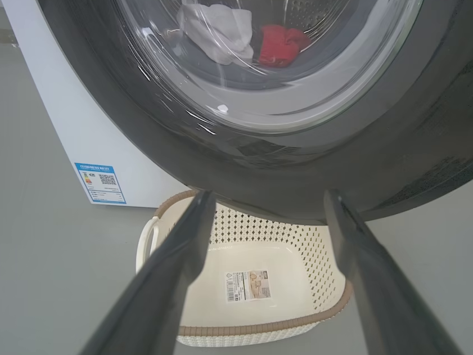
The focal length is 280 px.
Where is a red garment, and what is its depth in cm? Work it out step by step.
Location: (283, 41)
Endpoints: (262, 44), (303, 48)
Size in pixels = √((303 - 262)² + (48 - 44)²) = 41 px
Real size ≈ 6.4 cm
Distance = focal length × real size / size in pixels = 280 × 6.4 / 41 = 43.7 cm
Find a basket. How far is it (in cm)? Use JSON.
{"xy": [275, 250], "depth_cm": 57.2}
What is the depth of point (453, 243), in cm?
65.2
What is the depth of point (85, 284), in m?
0.48
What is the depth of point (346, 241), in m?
0.08
